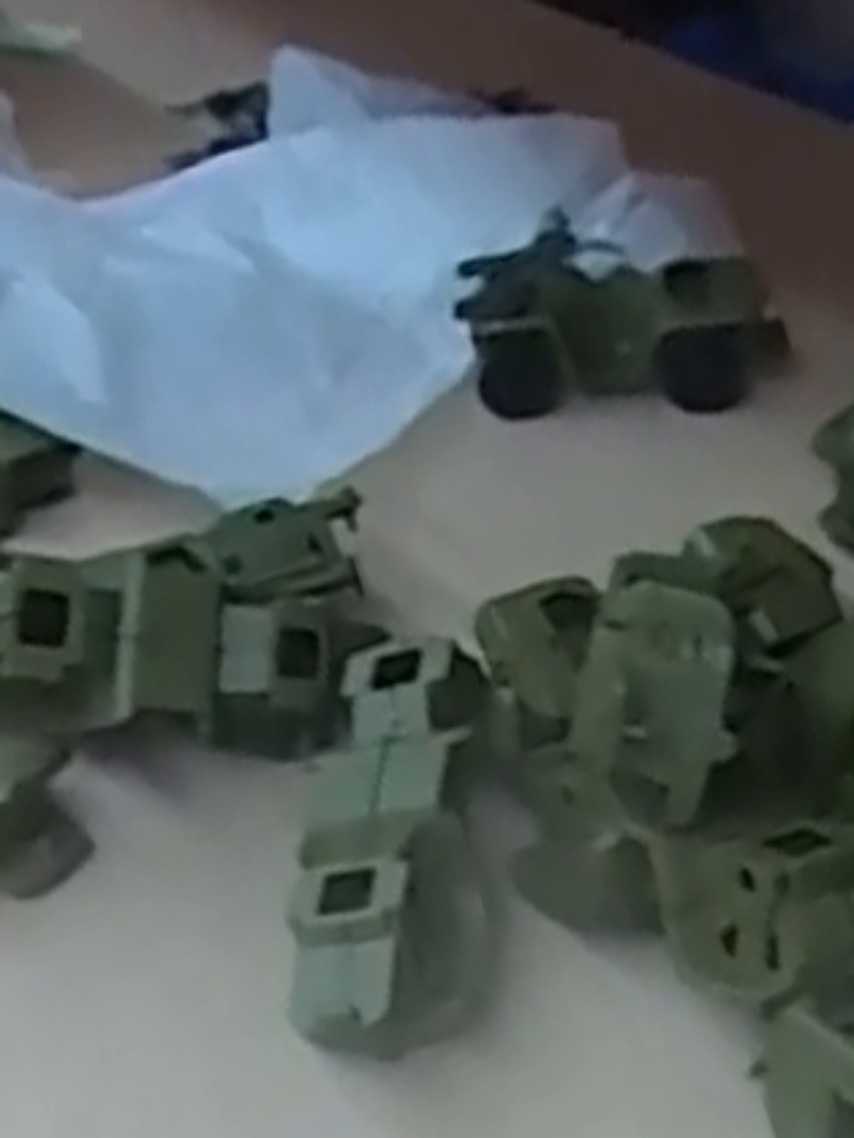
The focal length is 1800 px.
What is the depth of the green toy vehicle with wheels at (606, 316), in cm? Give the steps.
Opposite edges: (456, 316), (769, 301)
Real size ≈ 19.3 cm
Size in pixels = sqrt((769 - 456)^2 + (316 - 301)^2) = 313 px
Depth = focal length * real size / size in pixels = 1800 * 19.3 / 313 = 111.0 cm
